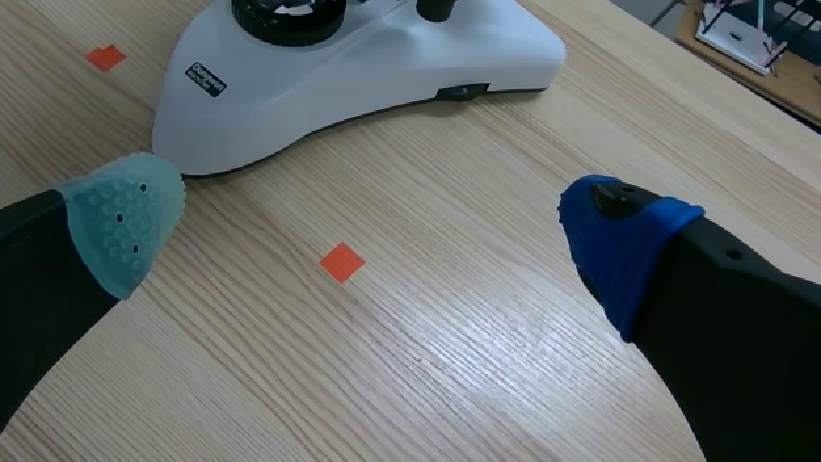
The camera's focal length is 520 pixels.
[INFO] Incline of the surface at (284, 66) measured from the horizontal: 28°
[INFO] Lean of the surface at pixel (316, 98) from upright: 7°
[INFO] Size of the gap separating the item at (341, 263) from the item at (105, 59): 20 cm
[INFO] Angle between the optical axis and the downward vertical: 29°
